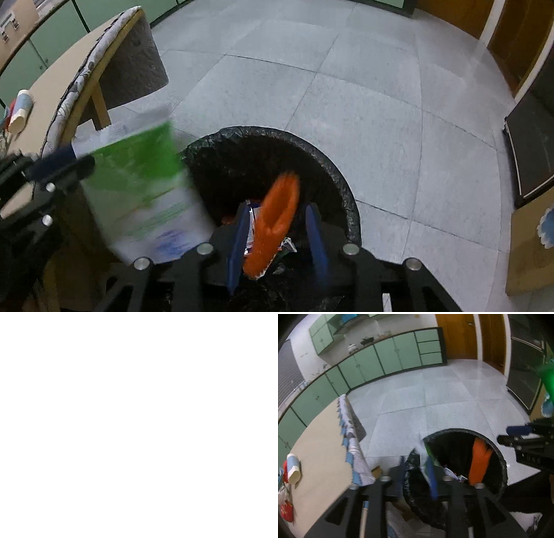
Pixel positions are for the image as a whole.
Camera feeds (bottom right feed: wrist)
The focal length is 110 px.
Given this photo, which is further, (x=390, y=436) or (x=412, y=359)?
(x=412, y=359)

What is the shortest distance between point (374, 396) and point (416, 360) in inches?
38.15

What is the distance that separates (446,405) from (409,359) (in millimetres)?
1278

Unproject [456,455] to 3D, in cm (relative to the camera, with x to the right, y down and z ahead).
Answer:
(17.2, 10.4, 42.3)

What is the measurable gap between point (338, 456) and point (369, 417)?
3.330 feet

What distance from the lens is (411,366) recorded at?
5.435 ft

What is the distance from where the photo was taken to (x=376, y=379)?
1832 millimetres

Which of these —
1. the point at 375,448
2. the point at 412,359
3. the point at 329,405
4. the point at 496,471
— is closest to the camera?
the point at 496,471

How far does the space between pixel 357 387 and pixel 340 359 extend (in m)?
1.084

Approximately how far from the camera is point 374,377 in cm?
178.8

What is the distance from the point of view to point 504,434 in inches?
22.87

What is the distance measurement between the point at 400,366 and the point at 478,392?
4.634ft

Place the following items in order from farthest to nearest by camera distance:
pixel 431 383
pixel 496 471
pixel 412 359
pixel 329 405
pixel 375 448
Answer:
pixel 412 359
pixel 431 383
pixel 375 448
pixel 329 405
pixel 496 471

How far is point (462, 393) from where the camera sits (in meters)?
0.967

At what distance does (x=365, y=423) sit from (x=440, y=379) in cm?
106.3

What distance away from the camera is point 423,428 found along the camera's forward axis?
2.611 ft

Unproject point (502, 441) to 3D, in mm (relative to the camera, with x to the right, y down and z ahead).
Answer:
(138, 16, 125)

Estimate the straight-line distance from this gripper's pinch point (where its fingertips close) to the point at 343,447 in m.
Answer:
0.112

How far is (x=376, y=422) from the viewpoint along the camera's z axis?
3.196ft

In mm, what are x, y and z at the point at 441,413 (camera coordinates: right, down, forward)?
(211, -150, 854)

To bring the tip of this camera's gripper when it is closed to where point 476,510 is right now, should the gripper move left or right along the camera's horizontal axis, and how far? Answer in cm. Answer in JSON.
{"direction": "right", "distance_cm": 4.0}

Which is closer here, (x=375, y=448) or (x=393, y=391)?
(x=375, y=448)

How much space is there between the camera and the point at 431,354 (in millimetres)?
1452

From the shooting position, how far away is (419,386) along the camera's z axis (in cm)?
123.6

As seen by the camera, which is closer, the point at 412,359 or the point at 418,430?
the point at 418,430

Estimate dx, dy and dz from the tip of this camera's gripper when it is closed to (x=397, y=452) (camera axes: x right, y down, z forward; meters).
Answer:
(-0.124, 0.115, 0.578)

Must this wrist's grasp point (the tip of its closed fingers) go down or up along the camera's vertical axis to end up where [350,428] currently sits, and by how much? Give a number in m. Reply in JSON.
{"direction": "up", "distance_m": 0.041}
